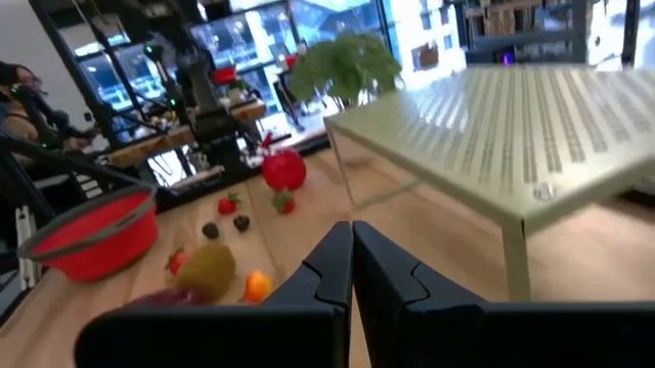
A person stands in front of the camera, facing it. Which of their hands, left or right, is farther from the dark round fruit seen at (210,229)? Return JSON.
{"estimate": "left"}
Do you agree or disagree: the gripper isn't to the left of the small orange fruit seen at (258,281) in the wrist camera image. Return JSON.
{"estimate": "agree"}
